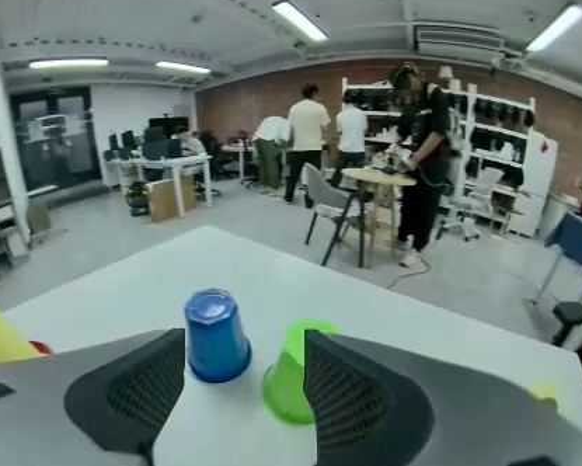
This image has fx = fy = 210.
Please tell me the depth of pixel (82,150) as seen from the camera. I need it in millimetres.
3215 millimetres
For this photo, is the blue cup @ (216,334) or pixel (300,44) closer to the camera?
the blue cup @ (216,334)
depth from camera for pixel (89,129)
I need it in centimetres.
322.4 centimetres
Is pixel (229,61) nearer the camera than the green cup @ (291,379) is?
no
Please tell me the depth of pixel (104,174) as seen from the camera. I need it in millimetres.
3812 millimetres
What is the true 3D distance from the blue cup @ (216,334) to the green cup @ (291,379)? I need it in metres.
0.071 metres
